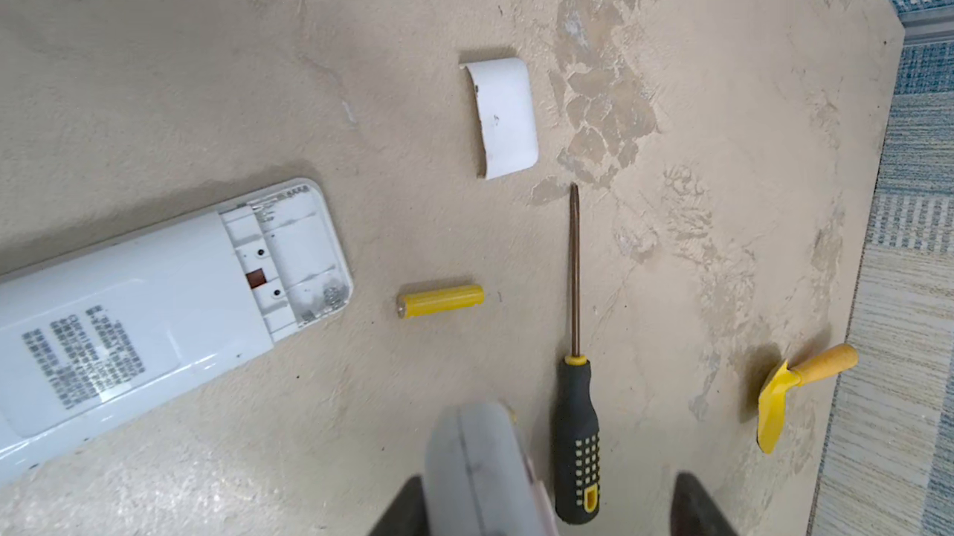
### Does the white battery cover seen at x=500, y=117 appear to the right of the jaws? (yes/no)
no

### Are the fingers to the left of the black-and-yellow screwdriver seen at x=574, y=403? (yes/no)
yes

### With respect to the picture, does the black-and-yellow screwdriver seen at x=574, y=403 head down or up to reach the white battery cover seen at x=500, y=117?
up

